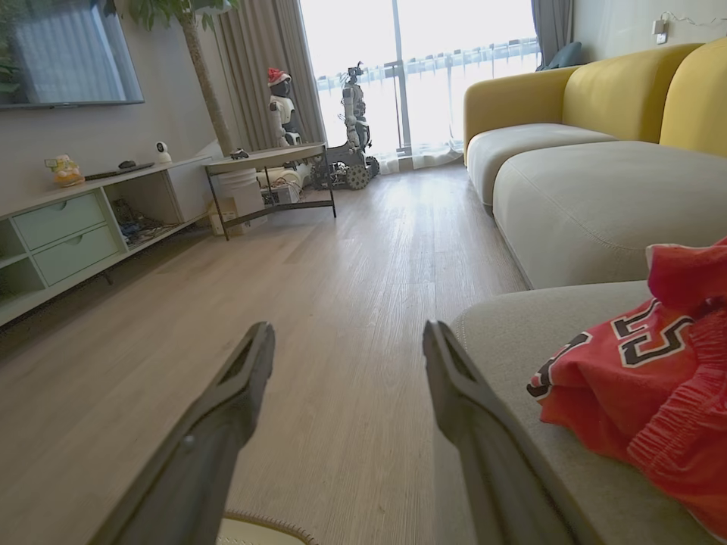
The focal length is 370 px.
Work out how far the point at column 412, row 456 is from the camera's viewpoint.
I'd say 28 inches.
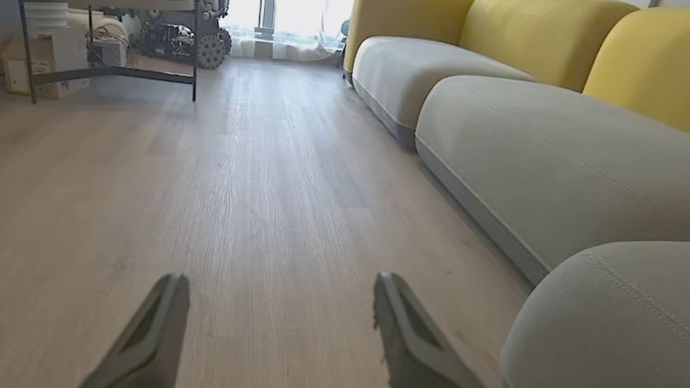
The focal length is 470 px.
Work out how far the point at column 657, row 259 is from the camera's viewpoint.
I'd say 23 inches.
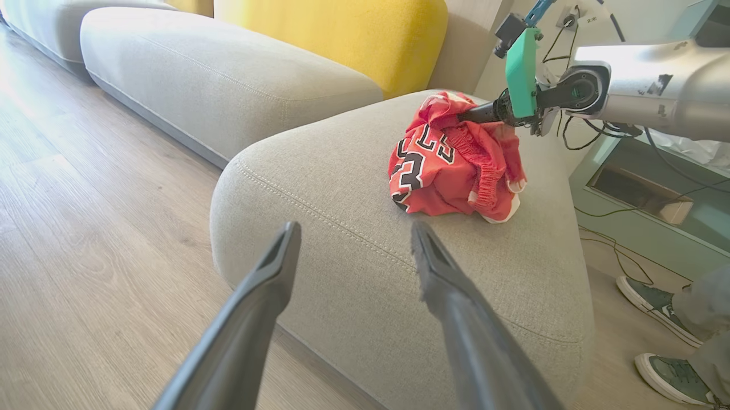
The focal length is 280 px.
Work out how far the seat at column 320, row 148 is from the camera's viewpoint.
I'd say 17 inches.
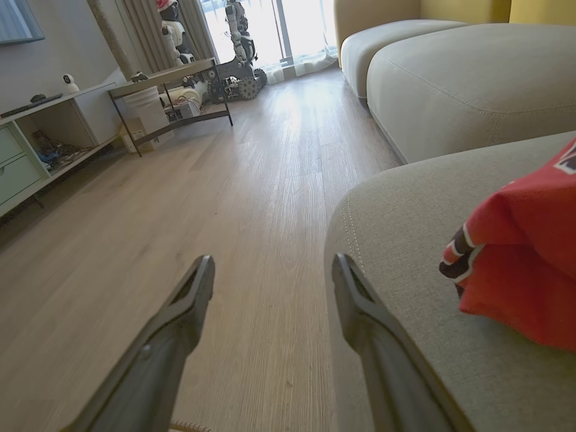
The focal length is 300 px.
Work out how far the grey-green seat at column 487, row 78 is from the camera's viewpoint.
I'd say 24 inches.
